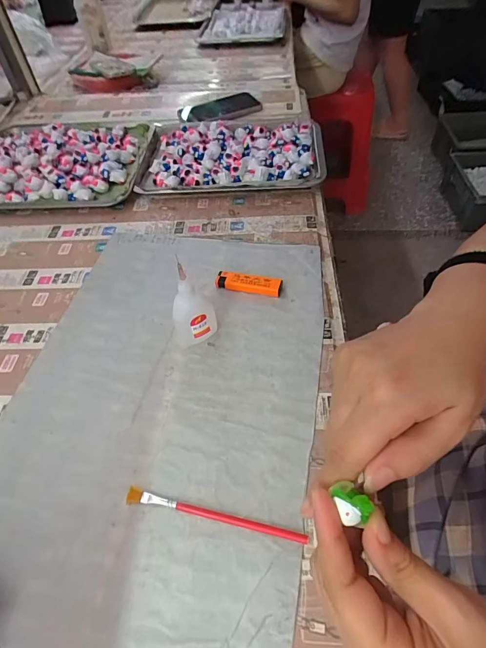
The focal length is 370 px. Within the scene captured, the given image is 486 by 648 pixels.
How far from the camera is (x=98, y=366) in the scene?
1.323 ft

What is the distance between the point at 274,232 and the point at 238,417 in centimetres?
27.7

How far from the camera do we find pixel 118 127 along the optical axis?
2.269 ft

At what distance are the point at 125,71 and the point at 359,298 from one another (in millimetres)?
1006

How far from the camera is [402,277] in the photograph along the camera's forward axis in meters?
1.430

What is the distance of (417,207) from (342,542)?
173.9cm

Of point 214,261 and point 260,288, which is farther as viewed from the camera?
point 214,261

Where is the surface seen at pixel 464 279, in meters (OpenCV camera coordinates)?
(0.154, -0.031, 0.259)

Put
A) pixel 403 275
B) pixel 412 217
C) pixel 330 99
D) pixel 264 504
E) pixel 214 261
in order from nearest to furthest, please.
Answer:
pixel 264 504, pixel 214 261, pixel 330 99, pixel 403 275, pixel 412 217

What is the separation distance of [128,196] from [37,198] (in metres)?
0.137

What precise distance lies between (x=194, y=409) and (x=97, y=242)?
1.014ft

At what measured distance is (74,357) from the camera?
1.359 ft

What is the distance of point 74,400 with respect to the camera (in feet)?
1.243

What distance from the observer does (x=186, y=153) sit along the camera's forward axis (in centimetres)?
61.9

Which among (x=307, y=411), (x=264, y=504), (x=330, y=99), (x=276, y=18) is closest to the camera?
(x=264, y=504)

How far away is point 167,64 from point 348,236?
2.960 ft

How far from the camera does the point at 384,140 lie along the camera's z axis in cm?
187.3

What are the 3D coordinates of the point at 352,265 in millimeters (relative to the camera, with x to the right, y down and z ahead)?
(426, -228, 1454)

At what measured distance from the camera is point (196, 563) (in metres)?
0.284

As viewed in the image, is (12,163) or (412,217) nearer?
(12,163)

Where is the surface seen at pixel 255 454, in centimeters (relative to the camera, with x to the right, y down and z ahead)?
(1.2, 11.6, 33.2)

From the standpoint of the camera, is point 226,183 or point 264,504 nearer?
point 264,504

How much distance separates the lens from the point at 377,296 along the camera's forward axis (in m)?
1.393
